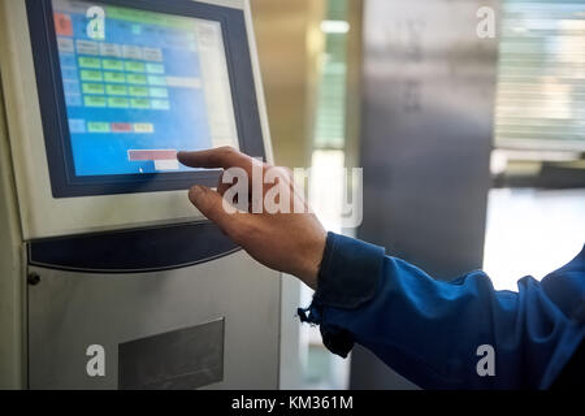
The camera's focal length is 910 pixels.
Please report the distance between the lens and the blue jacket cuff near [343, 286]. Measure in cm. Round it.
About 107cm.
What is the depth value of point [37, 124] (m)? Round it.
It's roughly 1.05m from the lens.
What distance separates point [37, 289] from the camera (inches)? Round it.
It's 42in away.
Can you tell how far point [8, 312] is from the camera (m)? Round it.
1.05m.
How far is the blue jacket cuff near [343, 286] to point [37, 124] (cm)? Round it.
roughly 40cm
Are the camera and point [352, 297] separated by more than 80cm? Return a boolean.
true
